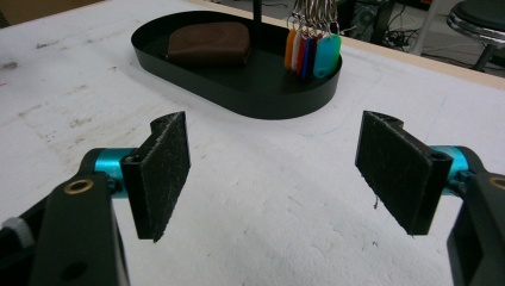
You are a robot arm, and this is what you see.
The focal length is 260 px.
### I want to know how far the brown pouch is from the camera.
[1] 15.6 centimetres [2] 32.9 centimetres
[2]

### Length of the brown pouch?
[1] 5.1 centimetres [2] 10.5 centimetres
[2]

### What's the spatial distance between the brown pouch at (209, 44) and the black tray at (266, 98)?
[1] 2.6 centimetres [2] 13.7 centimetres [3] 4.5 centimetres [4] 7.9 centimetres
[2]

